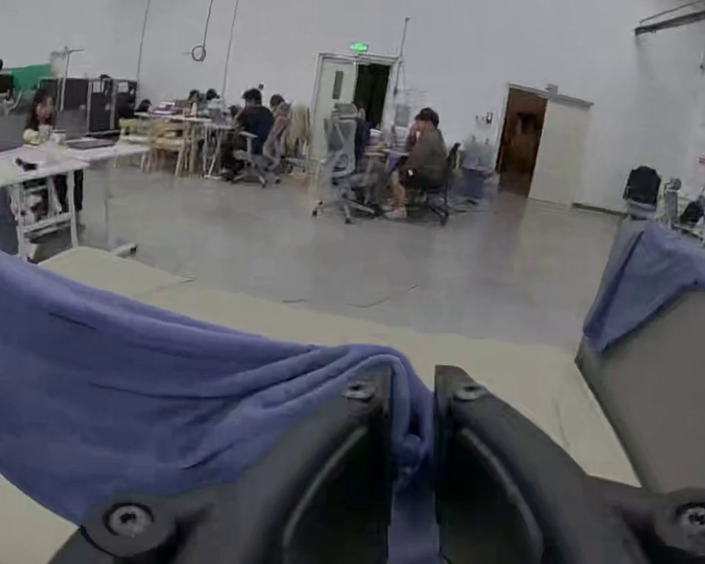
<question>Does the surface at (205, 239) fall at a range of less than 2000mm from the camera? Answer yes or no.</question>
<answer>No.</answer>
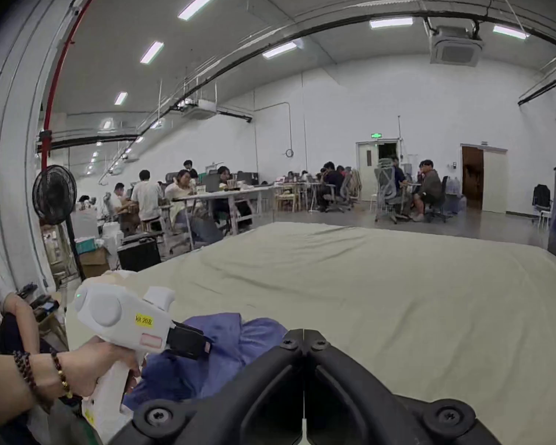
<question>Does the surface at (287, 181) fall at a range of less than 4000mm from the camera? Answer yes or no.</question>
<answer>No.</answer>
